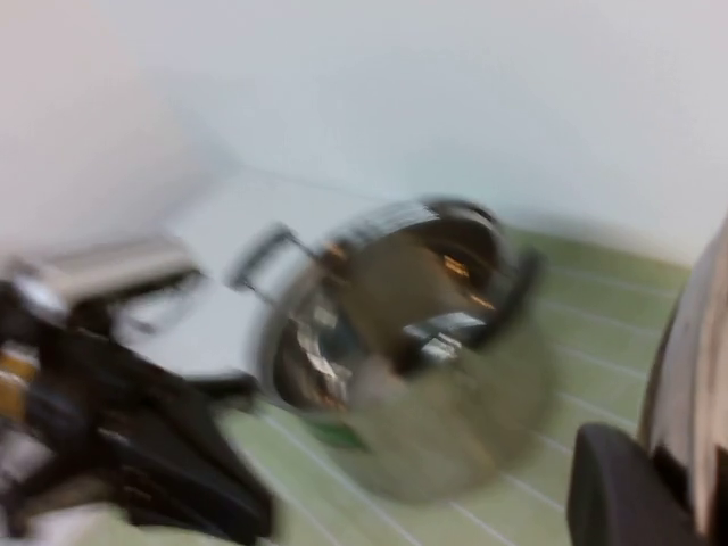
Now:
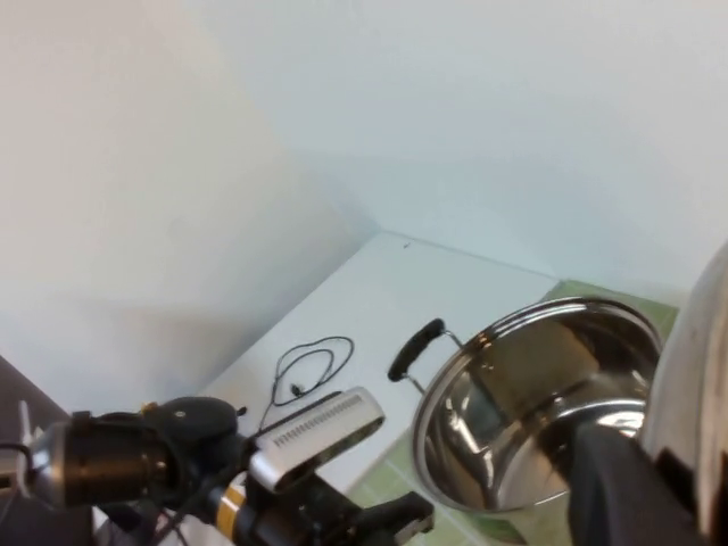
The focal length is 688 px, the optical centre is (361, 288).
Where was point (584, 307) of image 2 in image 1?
[438, 216]
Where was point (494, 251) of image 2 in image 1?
[357, 184]
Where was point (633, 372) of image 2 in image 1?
[488, 285]
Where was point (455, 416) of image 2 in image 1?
[309, 333]
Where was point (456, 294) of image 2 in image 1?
[317, 227]
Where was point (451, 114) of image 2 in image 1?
[313, 20]
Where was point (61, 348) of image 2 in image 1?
out of view
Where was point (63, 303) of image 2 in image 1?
out of view
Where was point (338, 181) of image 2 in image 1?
[194, 110]
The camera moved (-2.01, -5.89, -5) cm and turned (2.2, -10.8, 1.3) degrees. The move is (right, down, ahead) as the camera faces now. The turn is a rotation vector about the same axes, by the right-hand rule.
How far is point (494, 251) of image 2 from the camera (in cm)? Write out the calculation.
In image 1: (357, 184)
Lens distortion: small
Without the rotation = (357, 184) rotated by (-2.2, 10.8, -1.3) degrees = (486, 208)
Disparity in y = 208 − 251 = -43 px
Pixels from centre = 208 − 288 = -80 px
Depth = (focal length × move down − pixels from centre × move ahead) ÷ disparity = (688 × (-5.89) − (-80) × (-5)) ÷ (-43) = (-4052.32 − 400) ÷ (-43) = -4452.32 ÷ (-43) = 103.5 cm
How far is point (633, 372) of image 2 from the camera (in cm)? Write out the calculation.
In image 1: (488, 285)
Lens distortion: small
Without the rotation = (488, 285) rotated by (-2.2, 10.8, -1.3) degrees = (629, 307)
Disparity in y = 307 − 372 = -65 px
Pixels from centre = 307 − 288 = 19 px
Depth = (focal length × move down − pixels from centre × move ahead) ÷ disparity = (688 × (-5.89) − 19 × (-5)) ÷ (-65) = (-4052.32 − (-95)) ÷ (-65) = -3957.32 ÷ (-65) = 60.9 cm
